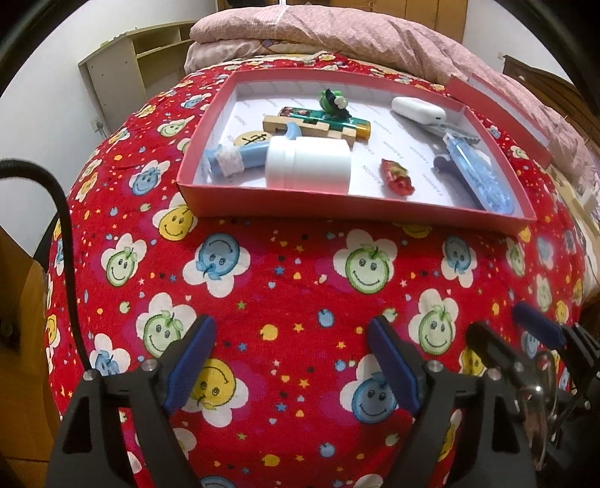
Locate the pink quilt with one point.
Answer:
(356,33)

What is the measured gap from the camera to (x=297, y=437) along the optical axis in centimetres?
9.1

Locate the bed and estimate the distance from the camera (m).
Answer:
(300, 270), 0.126 m

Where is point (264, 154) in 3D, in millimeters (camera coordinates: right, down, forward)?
(-17, -67, 139)

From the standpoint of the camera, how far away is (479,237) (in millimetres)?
136

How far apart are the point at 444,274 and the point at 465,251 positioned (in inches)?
1.24

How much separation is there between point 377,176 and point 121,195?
205mm

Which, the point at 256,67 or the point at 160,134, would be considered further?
the point at 256,67

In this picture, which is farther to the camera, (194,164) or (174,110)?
(174,110)

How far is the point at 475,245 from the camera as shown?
133 mm

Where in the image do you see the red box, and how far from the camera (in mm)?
[337,210], 122 mm

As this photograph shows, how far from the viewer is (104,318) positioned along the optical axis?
4.34 inches

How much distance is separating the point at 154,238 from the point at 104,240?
0.161 ft

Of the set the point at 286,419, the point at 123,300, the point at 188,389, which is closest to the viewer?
the point at 188,389

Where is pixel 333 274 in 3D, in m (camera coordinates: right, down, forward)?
(0.024, 0.010, 0.125)

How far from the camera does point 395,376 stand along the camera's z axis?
7.6 cm

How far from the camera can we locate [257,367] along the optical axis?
107mm

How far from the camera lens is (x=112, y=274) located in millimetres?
123

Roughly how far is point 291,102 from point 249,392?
24.6cm

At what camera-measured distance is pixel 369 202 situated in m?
0.112
